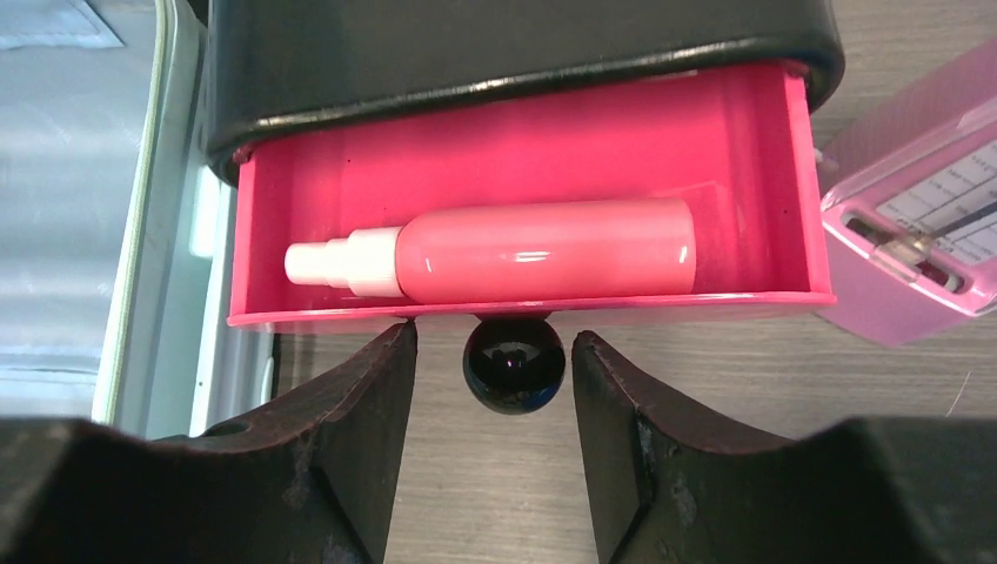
- Treating the image as a 2D array with row 0 at the bottom, is the black knob in a lower-numbered row than the frosted pink bottle at (587, 249)?
= yes
- Were the photo printed and hung upside down on a wall, which of the frosted pink bottle at (587, 249) or the black knob would be seen nearer the ceiling?
= the black knob
